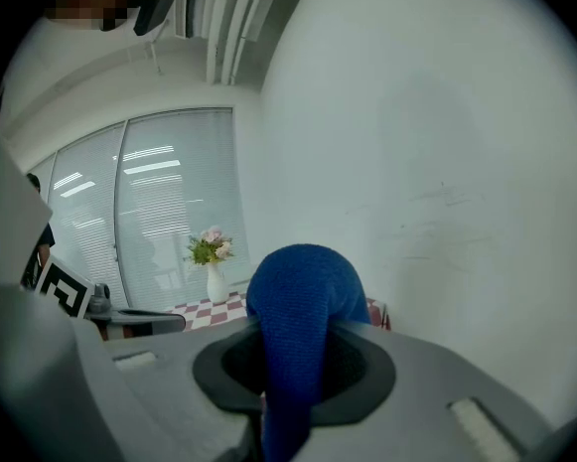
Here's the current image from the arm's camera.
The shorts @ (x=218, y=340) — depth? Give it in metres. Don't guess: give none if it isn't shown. none
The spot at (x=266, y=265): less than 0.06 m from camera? No.
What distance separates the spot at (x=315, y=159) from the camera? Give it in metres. It's 0.626 m away.
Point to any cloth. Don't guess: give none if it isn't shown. (x=303, y=313)
